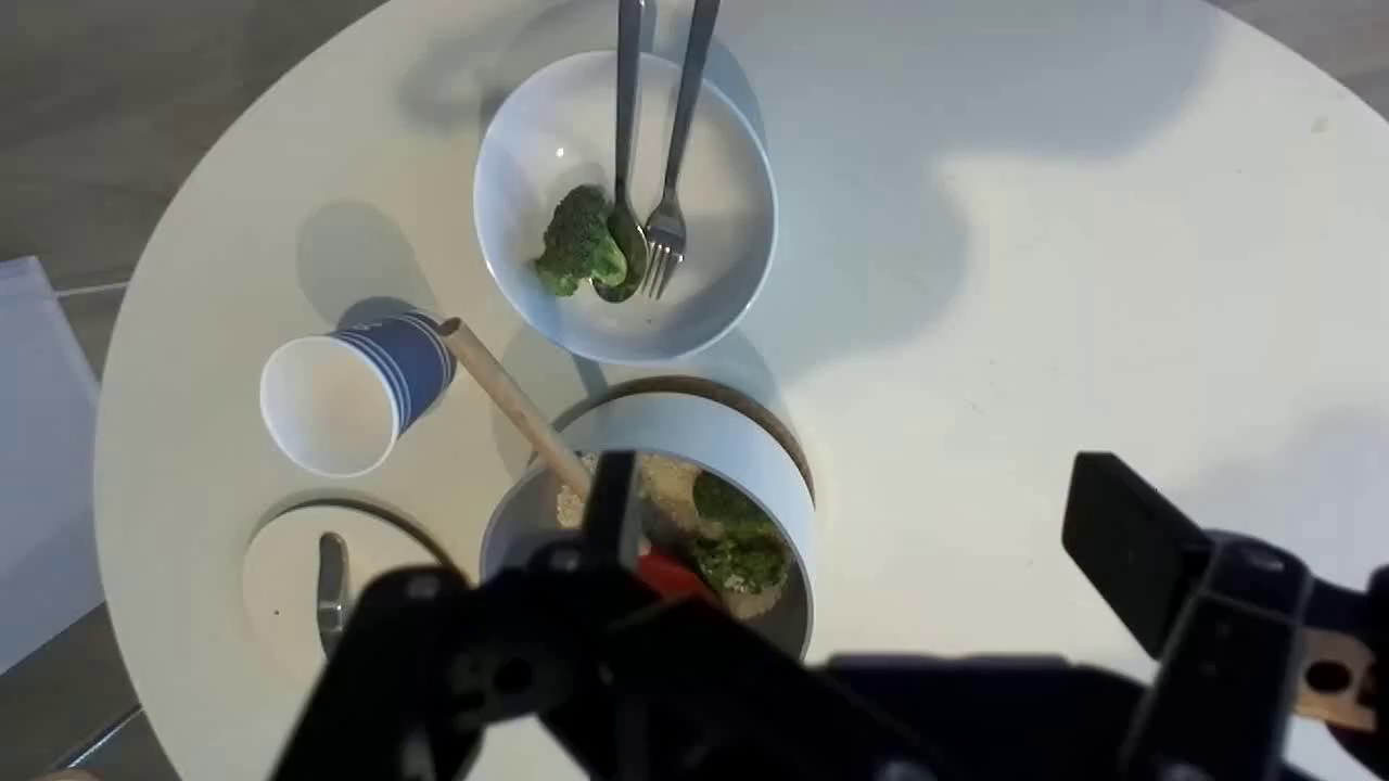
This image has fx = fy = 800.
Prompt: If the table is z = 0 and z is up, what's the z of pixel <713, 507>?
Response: Its height is 3.2 cm.

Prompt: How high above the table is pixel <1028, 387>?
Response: It's 0.0 cm up.

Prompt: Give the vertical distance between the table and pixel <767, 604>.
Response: It's 3.1 cm up.

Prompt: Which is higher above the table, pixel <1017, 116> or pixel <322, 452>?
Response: It's pixel <322, 452>.

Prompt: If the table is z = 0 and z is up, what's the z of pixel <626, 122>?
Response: Its height is 1.6 cm.

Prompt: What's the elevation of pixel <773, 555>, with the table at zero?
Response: It's 3.5 cm up.

